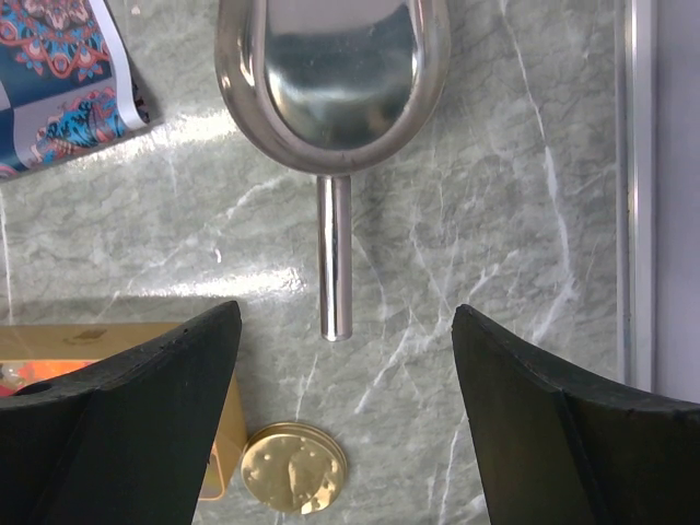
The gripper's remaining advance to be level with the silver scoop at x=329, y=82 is 16.1 cm.
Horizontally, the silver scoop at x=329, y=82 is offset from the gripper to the left.
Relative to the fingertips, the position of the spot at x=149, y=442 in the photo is lower.
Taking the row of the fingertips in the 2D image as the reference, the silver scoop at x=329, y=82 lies above it.
